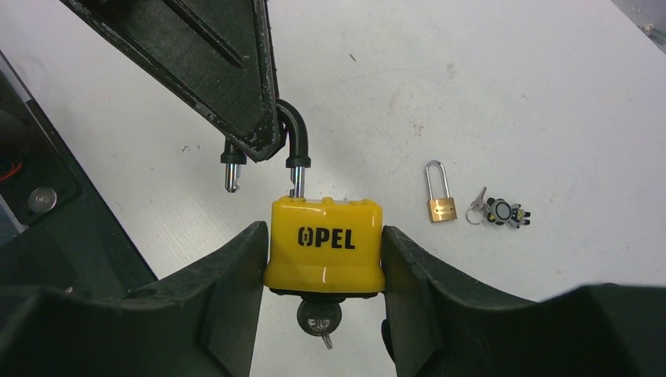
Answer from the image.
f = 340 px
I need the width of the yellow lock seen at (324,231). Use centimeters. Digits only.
4.2
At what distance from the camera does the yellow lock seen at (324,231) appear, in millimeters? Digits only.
132
